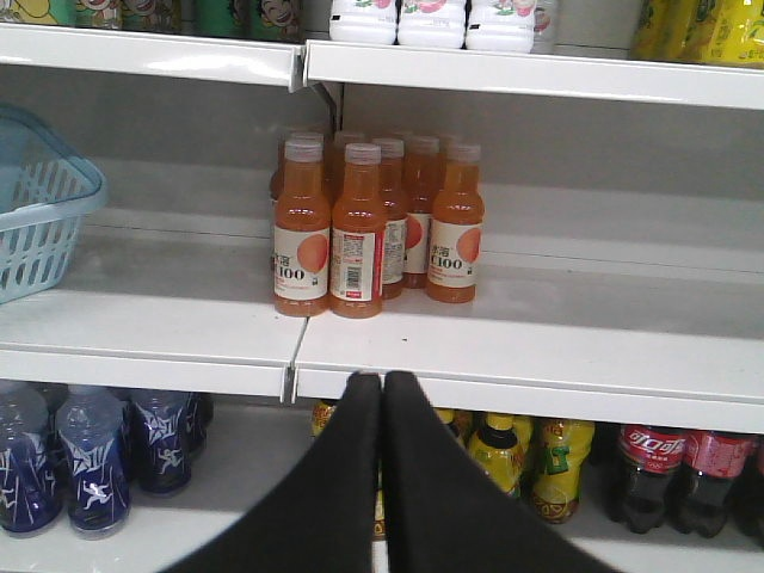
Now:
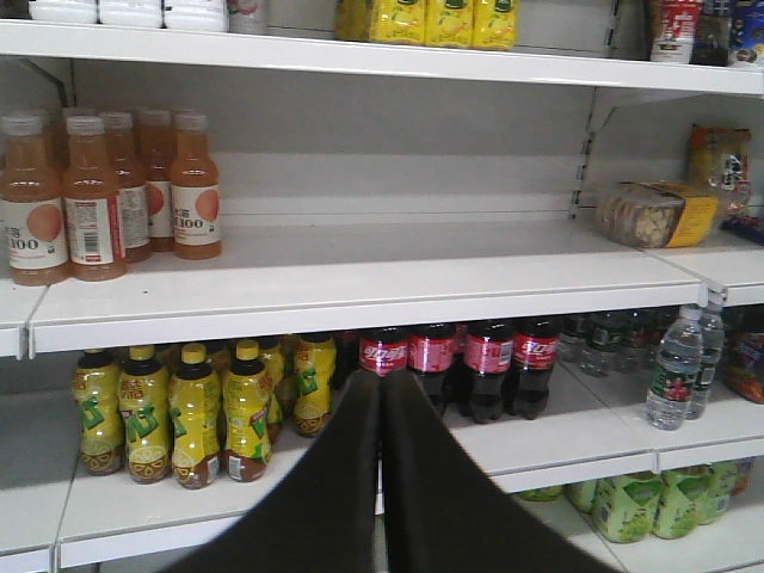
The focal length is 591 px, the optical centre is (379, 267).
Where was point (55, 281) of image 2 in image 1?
[313, 313]
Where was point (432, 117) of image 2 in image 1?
[743, 153]
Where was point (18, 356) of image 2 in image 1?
[281, 397]
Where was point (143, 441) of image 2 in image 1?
hidden
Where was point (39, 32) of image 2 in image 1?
[350, 54]
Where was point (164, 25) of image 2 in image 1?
[464, 46]
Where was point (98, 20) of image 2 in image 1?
[396, 41]
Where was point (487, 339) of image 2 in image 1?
out of view
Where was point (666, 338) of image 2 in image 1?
out of view
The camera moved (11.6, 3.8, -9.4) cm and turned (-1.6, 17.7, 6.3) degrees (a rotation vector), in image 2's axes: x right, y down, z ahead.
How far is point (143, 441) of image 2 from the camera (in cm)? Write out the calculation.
Match in image 1: hidden, so can't triangulate
Depth ≈ 79.6 cm
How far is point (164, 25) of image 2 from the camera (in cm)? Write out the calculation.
Match in image 1: (464, 46)
Lens distortion: small
Corrected for the turn = (464, 46) rotated by (1.6, -17.7, -6.3) degrees = (254, 27)
Disparity in x = 254 − 164 = 90 px
Pixels from centre = 254 − 379 = -125 px
Depth = (focal length × move right − pixels from centre × move ahead) / disparity = (591 × 11.6 − (-125) × (-9.4)) / 90 = (6855.6 − 1175) / 90 = 5680.6 / 90 = 63.1 cm
